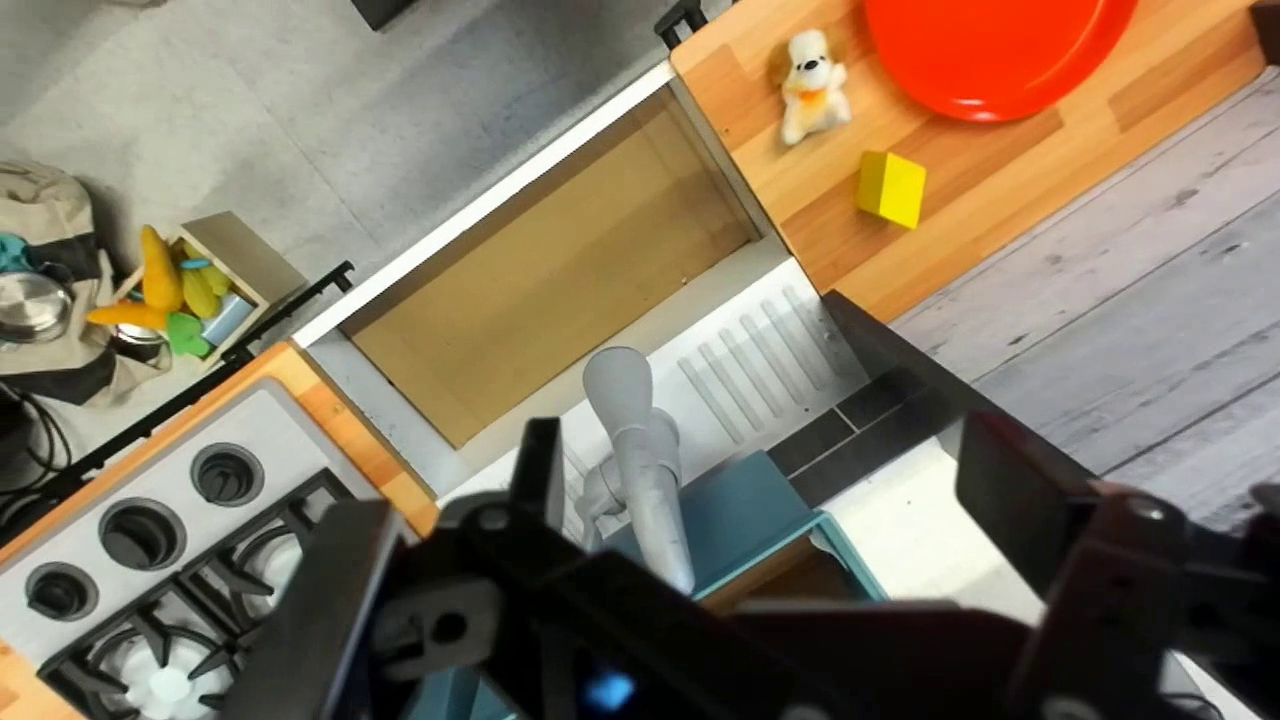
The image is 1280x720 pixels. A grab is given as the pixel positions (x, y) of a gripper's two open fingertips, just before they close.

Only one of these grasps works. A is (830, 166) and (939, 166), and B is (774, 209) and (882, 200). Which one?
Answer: A

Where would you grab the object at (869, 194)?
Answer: [[874, 230], [887, 138]]

